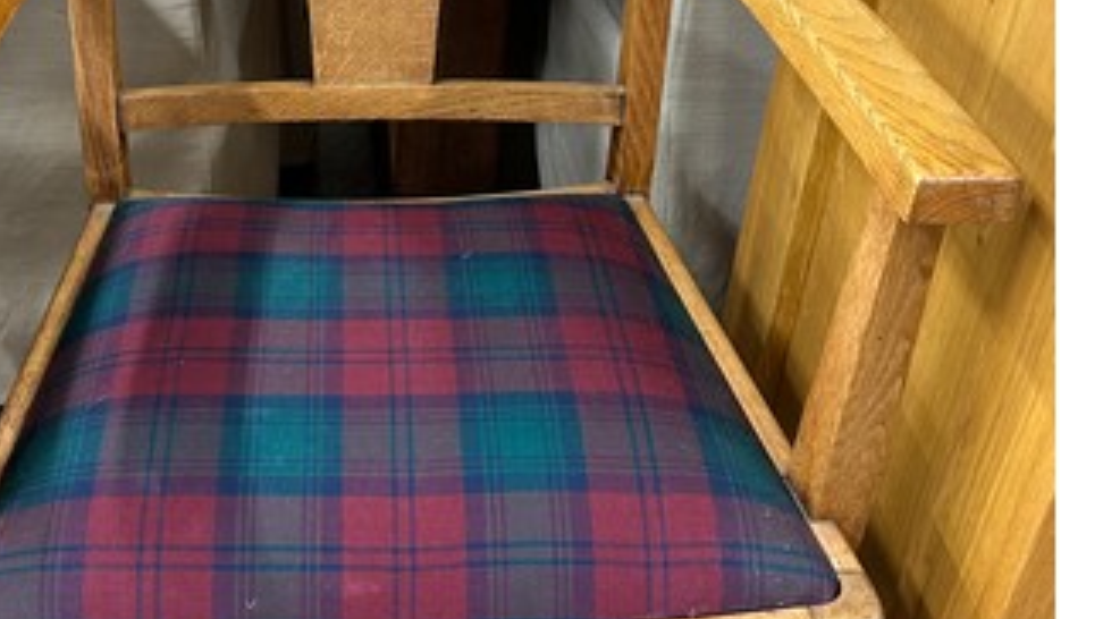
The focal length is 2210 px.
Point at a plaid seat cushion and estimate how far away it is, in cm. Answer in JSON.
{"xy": [379, 433], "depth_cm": 138.2}
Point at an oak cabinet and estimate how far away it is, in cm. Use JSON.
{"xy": [971, 362], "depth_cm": 140.4}
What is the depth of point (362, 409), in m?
1.400
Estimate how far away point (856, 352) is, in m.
1.299
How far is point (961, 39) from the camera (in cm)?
142.8
